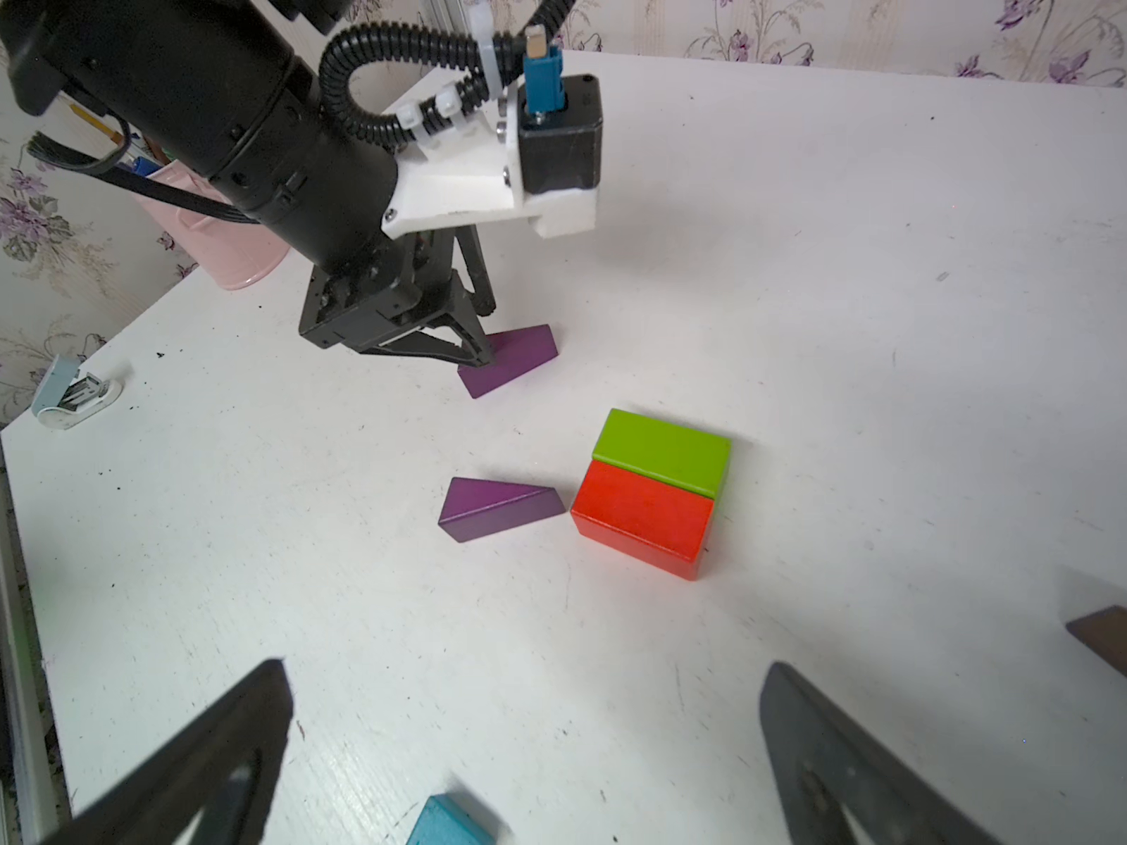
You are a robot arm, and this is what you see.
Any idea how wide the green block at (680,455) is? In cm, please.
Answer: 2.9
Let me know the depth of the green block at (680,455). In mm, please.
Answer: 227
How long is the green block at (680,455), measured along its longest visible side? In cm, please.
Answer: 6.0
